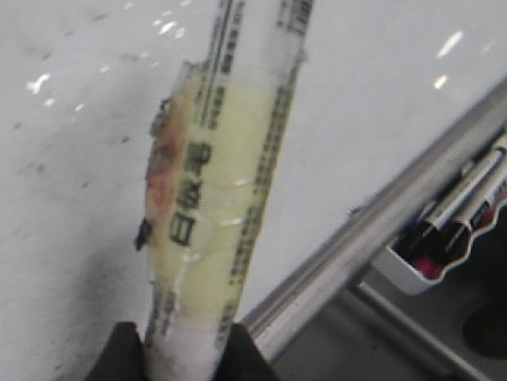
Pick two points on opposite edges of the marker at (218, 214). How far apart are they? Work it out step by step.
Real size ~ 2.3 cm
Edges: (147, 197), (260, 225)
Size in the image = sqrt((260 - 147)**2 + (225 - 197)**2) = 116 px
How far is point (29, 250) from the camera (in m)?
0.16
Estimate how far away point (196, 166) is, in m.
0.10
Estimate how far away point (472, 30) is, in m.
0.26
